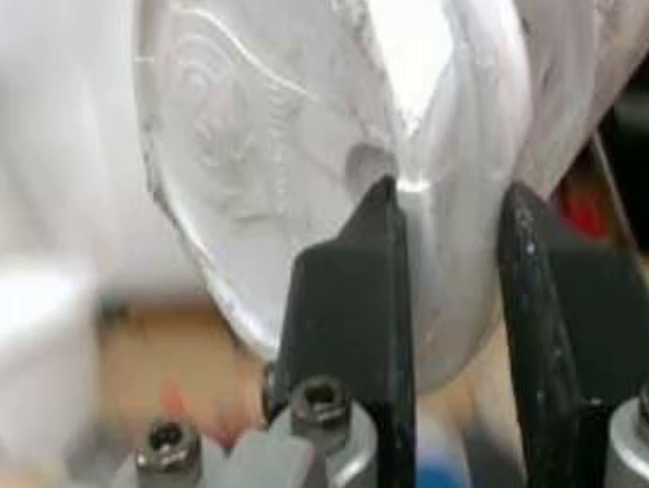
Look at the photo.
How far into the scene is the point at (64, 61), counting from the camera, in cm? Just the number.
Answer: 91.2
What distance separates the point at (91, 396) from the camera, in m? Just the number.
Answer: 0.676
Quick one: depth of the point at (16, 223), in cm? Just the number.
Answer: 99.0
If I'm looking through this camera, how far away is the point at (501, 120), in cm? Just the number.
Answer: 13.0
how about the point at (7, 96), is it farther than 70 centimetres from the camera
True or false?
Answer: true
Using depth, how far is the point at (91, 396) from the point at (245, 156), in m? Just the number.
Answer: 0.553
